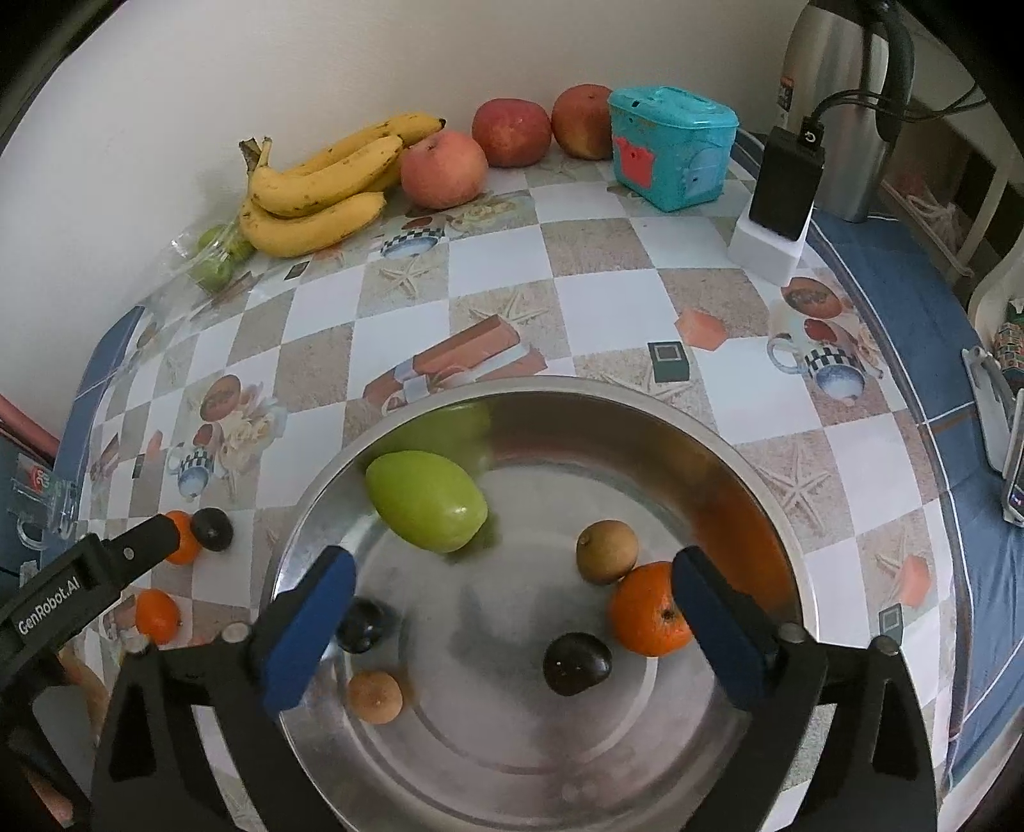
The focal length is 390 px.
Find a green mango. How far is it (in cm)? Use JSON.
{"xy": [426, 501], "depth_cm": 15.2}
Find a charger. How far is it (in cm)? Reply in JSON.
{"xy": [783, 205], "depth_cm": 16.6}
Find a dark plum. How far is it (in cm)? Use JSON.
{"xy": [576, 664], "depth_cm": 12.9}
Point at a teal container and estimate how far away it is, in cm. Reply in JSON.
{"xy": [671, 155], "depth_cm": 20.0}
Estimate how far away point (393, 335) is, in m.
0.234
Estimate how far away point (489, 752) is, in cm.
13.4
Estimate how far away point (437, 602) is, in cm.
16.7
